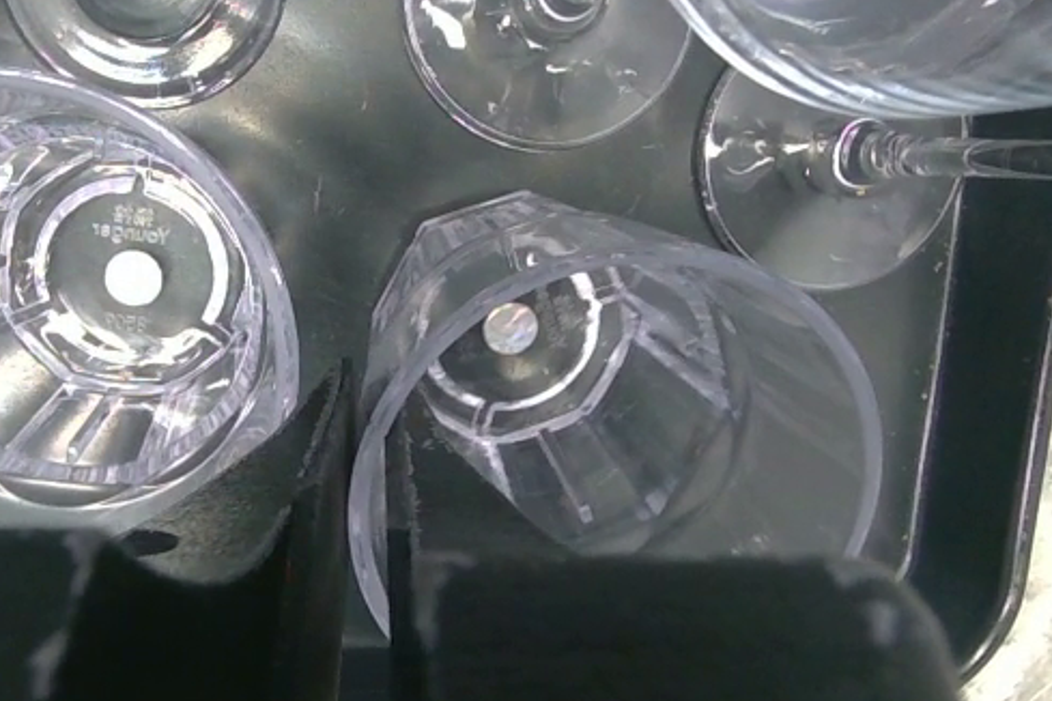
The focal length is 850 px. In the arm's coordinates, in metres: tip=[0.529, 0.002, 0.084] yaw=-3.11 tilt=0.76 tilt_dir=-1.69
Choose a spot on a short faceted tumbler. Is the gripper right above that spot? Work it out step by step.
Short faceted tumbler: pixel (63, 340)
Where the gripper would land: (350, 326)
Error right in the picture ≈ -0.066 m
Error up in the picture ≈ 0.001 m
Picture right, in the arm's axes = (cos(yaw), sin(yaw)) = (cos(-3.11), sin(-3.11)) = (-1.000, -0.032)
Picture up, in the arm's axes = (-sin(yaw), cos(yaw)) = (0.032, -1.000)
Move = error right × picture right + error up × picture up = -0.066 × (-1.000, -0.032) + 0.001 × (0.032, -1.000) = (0.066, 0.001) m
Goal = tip + move = (0.529, 0.002) + (0.066, 0.001) = (0.595, 0.003) m
Length of the move = √(0.066² + 0.001²) = 0.066 m
Lined up (within 0.02 m)? 0.066 ≥ 0.02, so no
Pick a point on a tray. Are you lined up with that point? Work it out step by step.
Tray: pixel (332, 136)
Where the gripper would land: (350, 326)
Error right in the picture ≈ -0.006 m
Error up in the picture ≈ 0.047 m
Picture right, in the arm's axes = (cos(yaw), sin(yaw)) = (cos(-3.11), sin(-3.11)) = (-1.000, -0.032)
Picture up, in the arm's axes = (-sin(yaw), cos(yaw)) = (0.032, -1.000)
Move = error right × picture right + error up × picture up = -0.006 × (-1.000, -0.032) + 0.047 × (0.032, -1.000) = (0.008, -0.047) m
Goal = tip + move = (0.529, 0.002) + (0.008, -0.047) = (0.537, -0.045) m
Length of the move = √(0.008² + (-0.047)²) = 0.048 m
Lined up (within 0.02 m)? 0.048 ≥ 0.02, so no
